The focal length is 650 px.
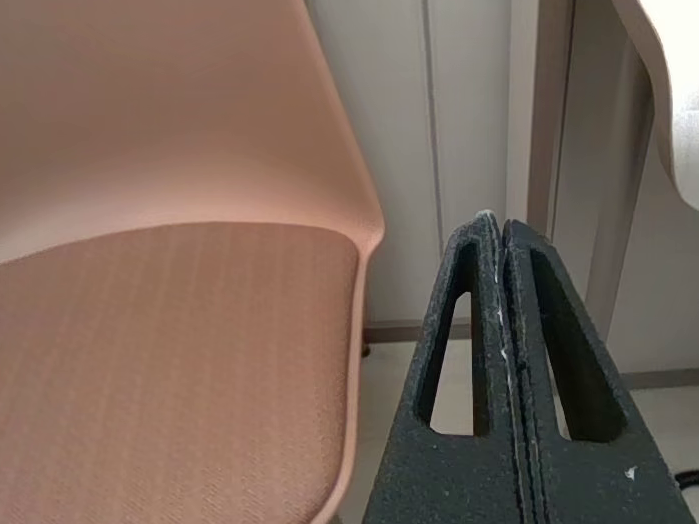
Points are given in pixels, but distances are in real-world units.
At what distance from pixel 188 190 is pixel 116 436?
24.7 cm

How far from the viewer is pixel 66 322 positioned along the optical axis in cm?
59.2

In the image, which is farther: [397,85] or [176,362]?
[397,85]

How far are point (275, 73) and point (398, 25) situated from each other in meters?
0.157

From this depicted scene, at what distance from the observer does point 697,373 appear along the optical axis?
924 mm

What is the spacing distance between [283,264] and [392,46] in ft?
0.862

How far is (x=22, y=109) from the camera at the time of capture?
0.597 m

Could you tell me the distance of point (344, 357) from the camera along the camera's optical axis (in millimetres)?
539

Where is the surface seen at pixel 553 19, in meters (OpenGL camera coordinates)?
(0.133, 0.159, -0.409)

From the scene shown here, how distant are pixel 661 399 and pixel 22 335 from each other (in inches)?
32.14

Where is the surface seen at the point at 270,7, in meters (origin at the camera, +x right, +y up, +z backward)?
(-0.062, 0.208, -0.542)

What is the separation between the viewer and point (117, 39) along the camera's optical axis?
0.561 metres

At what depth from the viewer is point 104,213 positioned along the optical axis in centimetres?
66.3

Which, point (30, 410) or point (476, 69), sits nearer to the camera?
point (30, 410)

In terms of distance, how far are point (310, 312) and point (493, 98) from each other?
1.106ft

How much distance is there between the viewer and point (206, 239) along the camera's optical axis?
0.629 metres

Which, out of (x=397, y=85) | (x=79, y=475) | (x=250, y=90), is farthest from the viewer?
(x=397, y=85)

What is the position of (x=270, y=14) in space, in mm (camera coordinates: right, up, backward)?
(-63, 204, -546)

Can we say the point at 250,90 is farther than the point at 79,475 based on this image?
Yes

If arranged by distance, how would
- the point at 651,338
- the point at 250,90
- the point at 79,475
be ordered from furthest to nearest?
1. the point at 651,338
2. the point at 250,90
3. the point at 79,475

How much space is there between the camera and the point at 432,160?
2.594ft

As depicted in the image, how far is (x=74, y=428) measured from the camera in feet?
1.700

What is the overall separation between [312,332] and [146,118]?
0.248 metres
